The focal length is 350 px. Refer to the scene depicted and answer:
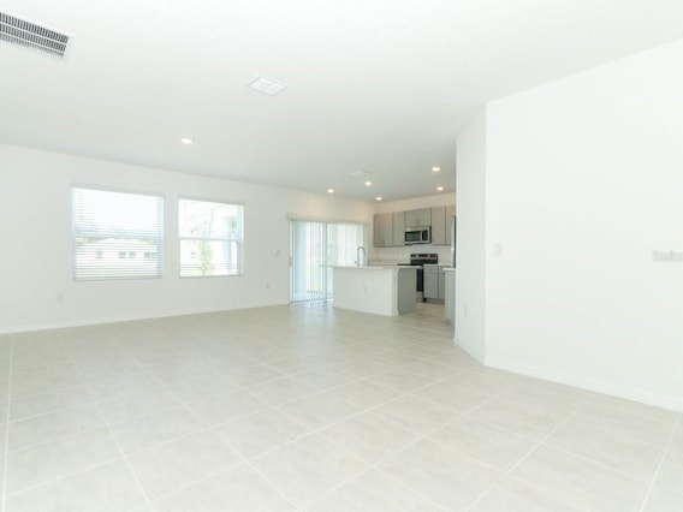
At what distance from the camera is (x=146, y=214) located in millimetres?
5954

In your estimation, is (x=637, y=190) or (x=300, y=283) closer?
(x=637, y=190)

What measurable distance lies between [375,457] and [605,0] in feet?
9.71

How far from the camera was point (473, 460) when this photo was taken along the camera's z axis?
6.28ft

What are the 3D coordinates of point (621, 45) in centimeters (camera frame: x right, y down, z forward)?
(201, -152, 262)

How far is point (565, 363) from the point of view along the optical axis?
3.09 m

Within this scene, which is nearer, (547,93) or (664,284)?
(664,284)

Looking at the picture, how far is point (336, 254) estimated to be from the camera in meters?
9.24

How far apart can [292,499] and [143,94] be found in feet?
11.5

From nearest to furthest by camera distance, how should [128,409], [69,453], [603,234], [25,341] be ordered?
1. [69,453]
2. [128,409]
3. [603,234]
4. [25,341]

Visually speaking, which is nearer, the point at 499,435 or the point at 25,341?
the point at 499,435

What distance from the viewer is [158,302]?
6075 mm

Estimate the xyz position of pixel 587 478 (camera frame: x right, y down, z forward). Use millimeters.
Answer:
(1208, 1099, 1785)

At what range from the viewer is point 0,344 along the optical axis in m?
4.10

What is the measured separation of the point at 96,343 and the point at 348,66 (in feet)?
14.2

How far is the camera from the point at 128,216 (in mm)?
5750

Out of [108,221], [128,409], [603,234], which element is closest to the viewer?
[128,409]

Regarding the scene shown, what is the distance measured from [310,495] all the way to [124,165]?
5.95 metres

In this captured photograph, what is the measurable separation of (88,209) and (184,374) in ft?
12.6

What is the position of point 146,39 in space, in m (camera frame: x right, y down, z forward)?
(-1.37, -1.52, 2.40)

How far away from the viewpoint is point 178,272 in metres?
6.33

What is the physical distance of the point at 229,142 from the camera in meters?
4.66

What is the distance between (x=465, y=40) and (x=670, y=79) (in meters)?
1.52
